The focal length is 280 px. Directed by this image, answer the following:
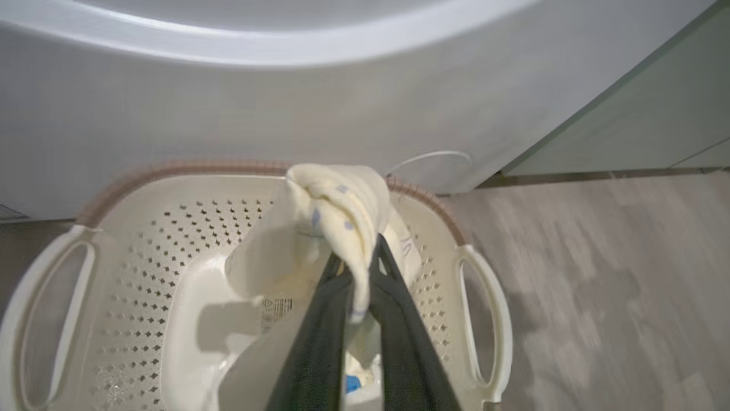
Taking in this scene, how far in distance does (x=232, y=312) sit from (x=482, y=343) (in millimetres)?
311

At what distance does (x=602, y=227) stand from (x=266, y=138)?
61.5 centimetres

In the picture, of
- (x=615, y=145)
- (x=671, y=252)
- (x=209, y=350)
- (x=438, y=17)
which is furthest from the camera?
(x=671, y=252)

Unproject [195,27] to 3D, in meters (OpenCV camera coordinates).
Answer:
(-0.092, -0.095, 0.148)

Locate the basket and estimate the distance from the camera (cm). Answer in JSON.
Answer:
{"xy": [188, 170], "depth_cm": 22.2}

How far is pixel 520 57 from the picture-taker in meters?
0.183

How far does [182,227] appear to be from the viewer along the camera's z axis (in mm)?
272

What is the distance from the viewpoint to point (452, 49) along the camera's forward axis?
0.170 meters

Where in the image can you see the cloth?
[336, 200]

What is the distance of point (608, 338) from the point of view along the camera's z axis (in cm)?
40.2

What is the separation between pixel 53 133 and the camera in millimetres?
181

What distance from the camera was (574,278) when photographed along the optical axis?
1.439 ft

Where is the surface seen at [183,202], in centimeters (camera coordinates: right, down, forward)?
(-16.2, 0.2, 24.8)

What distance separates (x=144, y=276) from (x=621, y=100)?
479mm

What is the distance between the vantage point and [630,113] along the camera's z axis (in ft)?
0.890

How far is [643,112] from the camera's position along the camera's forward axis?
27.2 cm

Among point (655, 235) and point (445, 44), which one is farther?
point (655, 235)

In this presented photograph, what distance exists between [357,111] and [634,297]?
578 millimetres

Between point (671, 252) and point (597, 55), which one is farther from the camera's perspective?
point (671, 252)
